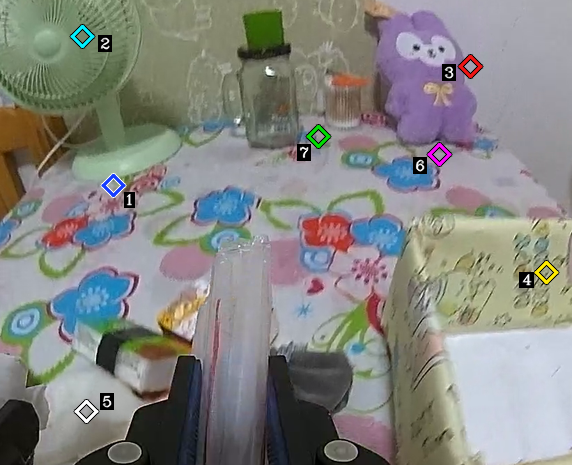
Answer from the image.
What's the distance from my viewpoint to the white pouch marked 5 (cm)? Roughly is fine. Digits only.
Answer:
22
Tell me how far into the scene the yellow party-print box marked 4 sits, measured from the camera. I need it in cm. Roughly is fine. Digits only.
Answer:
24
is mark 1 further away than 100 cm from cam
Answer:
Nope.
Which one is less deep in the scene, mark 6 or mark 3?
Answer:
mark 6
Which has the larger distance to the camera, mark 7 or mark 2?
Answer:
mark 7
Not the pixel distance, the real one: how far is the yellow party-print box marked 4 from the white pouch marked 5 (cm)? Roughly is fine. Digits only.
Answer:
30
